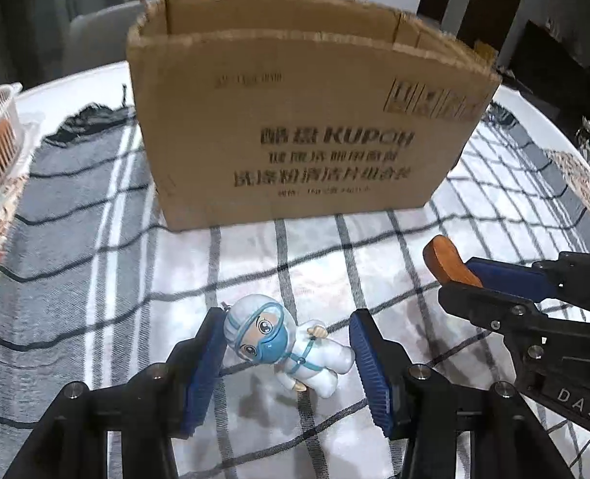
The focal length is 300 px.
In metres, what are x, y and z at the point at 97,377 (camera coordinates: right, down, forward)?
(-0.127, 0.089, 0.146)

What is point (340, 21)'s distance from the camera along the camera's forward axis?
22.3 centimetres

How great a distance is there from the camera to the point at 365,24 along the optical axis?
22.8cm

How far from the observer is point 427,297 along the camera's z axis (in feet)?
0.700

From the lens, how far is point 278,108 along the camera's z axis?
146mm

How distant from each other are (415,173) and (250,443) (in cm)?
22.1

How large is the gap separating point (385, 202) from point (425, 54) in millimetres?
135

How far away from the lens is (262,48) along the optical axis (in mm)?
114

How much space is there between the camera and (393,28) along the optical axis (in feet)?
0.765

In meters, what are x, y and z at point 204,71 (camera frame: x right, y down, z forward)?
(-0.041, -0.078, 0.118)

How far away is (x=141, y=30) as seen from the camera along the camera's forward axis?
10.9cm

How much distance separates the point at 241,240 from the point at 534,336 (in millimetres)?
194

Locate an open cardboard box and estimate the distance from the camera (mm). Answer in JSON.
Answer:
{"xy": [311, 129], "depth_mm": 163}

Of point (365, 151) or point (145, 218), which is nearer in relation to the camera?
point (365, 151)

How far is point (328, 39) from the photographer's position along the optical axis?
0.116 m

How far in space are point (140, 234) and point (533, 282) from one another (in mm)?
262

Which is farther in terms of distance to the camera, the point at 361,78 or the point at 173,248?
the point at 173,248

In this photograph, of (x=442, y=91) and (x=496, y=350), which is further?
(x=496, y=350)
